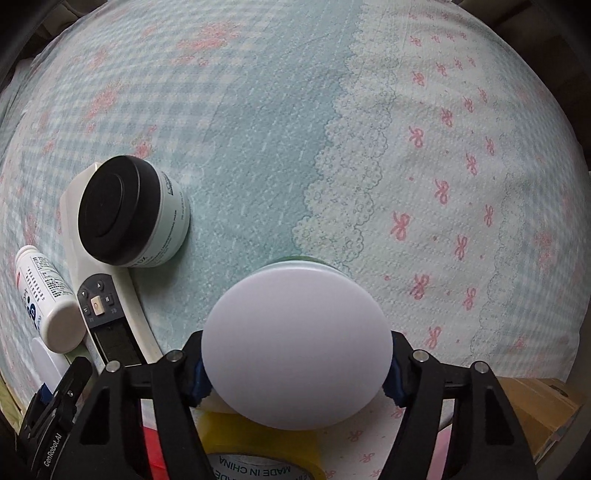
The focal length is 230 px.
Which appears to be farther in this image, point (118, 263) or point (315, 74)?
point (315, 74)

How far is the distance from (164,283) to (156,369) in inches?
2.56

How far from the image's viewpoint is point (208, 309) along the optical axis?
118 millimetres

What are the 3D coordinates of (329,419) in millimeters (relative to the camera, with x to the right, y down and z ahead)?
(13, 63, 68)

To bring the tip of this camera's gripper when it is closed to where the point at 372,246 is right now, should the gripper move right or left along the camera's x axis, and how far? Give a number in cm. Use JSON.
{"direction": "right", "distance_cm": 4.0}

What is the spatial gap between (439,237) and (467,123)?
0.324 ft

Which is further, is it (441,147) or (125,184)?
(441,147)

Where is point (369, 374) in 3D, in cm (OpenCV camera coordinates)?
(2.6, 4.3, 6.8)

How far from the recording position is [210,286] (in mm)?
118

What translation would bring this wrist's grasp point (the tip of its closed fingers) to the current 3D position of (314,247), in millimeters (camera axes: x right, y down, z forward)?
(8, -39, -12)

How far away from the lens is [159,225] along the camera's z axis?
87 mm

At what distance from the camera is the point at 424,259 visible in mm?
117

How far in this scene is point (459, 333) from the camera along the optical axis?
4.68 inches

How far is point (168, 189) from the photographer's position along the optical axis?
0.092 m

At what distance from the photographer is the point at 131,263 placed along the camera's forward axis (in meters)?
0.086

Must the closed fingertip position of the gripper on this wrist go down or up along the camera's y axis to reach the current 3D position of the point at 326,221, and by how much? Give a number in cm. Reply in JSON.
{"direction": "up", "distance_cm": 5.2}

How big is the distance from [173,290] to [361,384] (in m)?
0.110

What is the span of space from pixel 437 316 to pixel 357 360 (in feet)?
0.282

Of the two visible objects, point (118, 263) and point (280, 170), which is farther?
point (280, 170)

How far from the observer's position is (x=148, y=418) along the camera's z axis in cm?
11.7

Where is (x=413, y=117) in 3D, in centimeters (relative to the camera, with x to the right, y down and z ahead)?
(7.6, -8.8, 11.3)

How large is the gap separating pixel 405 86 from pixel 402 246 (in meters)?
0.114

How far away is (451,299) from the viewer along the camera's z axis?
118 mm

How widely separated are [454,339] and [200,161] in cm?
19.8

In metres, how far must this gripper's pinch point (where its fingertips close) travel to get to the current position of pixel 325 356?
0.063
